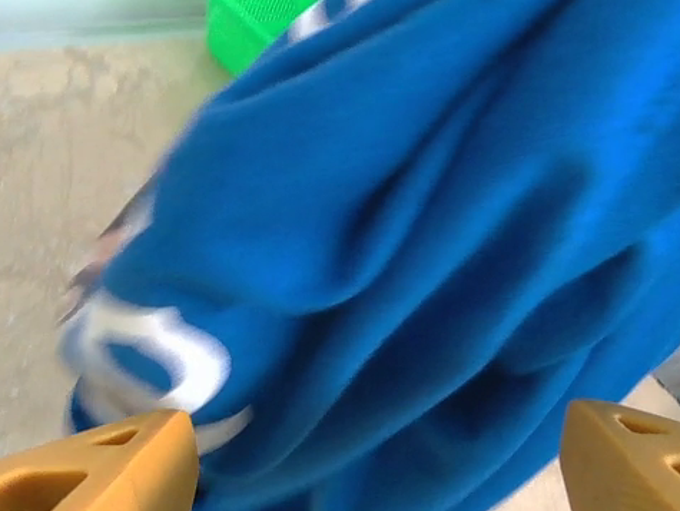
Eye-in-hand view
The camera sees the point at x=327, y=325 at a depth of 98mm.
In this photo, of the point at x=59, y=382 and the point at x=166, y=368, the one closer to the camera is the point at x=166, y=368.
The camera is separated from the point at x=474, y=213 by 84mm.
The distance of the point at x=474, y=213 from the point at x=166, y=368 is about 55mm.
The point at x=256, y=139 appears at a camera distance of 84mm.
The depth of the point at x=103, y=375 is 96mm.
